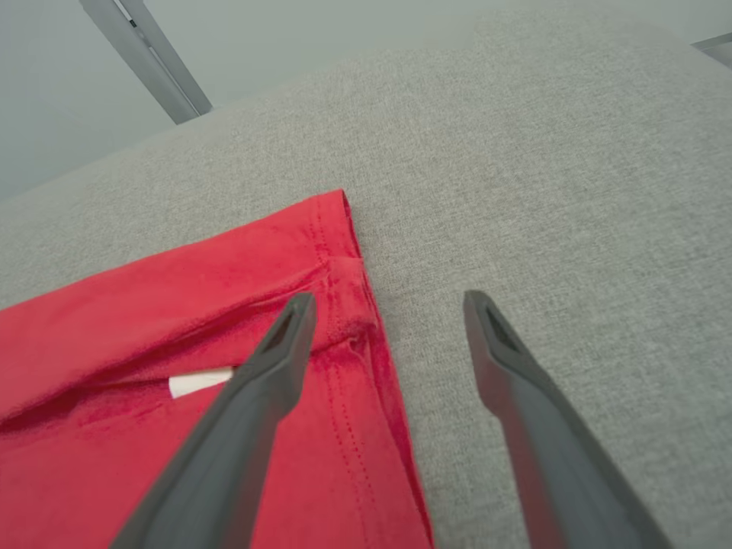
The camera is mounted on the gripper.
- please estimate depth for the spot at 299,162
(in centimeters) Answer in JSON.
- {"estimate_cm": 23.8}
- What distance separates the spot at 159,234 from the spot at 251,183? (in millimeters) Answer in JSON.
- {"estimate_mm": 64}
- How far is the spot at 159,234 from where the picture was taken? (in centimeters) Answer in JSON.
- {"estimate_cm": 23.5}
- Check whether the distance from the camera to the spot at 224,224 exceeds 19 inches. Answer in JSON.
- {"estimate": false}
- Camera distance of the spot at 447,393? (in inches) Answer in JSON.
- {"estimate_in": 5.3}
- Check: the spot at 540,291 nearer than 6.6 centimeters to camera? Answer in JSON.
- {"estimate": false}
